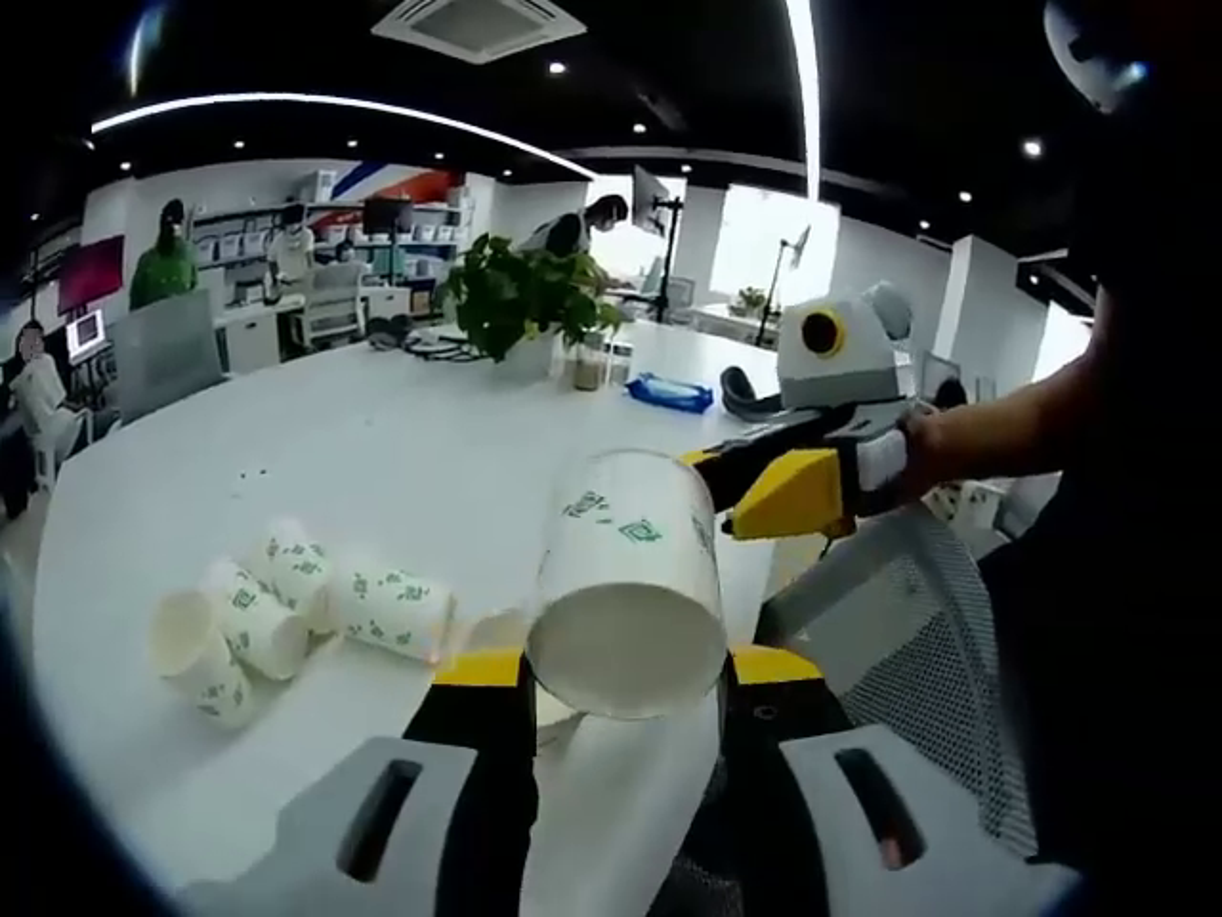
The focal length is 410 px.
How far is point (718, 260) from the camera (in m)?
5.019
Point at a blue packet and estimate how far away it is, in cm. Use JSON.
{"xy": [669, 394], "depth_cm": 79.6}
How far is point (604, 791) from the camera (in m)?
0.181
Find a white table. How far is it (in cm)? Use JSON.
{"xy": [382, 459], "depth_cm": 46.9}
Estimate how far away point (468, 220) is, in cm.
514.9
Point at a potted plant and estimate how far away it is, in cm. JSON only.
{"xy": [516, 306], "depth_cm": 70.7}
